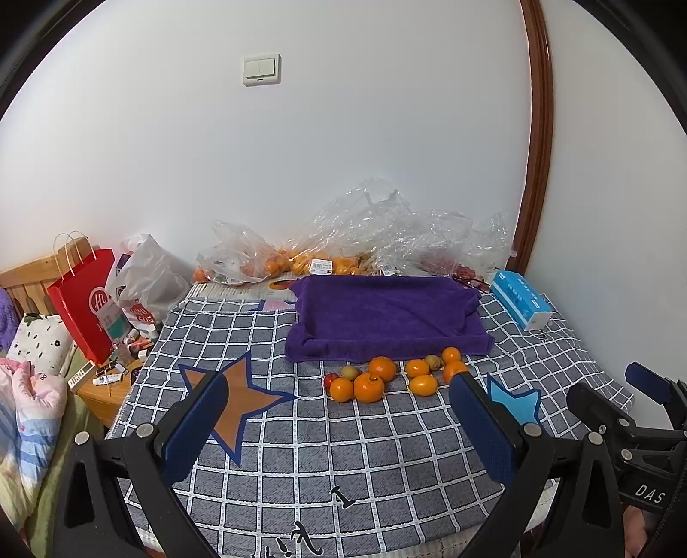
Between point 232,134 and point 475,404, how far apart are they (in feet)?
2.264

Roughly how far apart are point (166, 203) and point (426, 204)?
71.5 centimetres

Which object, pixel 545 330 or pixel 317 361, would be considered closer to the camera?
pixel 317 361

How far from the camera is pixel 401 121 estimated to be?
537 mm

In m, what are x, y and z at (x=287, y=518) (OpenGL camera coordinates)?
(-0.056, -0.237, -0.208)

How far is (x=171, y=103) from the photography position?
43.4cm

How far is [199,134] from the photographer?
1.638ft

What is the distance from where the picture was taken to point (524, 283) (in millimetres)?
516

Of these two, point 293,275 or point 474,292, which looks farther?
point 293,275

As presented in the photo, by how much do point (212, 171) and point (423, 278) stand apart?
0.583 meters

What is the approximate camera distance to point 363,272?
0.620 m

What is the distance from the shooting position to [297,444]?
0.934 ft

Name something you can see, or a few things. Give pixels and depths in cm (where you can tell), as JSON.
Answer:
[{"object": "empty purple towel", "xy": [386, 318], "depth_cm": 50.6}, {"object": "blue tissue pack", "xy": [519, 303], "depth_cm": 48.4}, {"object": "red paper bag", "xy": [83, 301]}]

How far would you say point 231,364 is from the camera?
389 millimetres

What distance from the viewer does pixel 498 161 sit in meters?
0.595

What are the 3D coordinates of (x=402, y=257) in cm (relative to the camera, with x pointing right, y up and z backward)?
(14.6, 9.4, -59.3)

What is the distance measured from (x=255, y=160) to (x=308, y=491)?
2.176ft
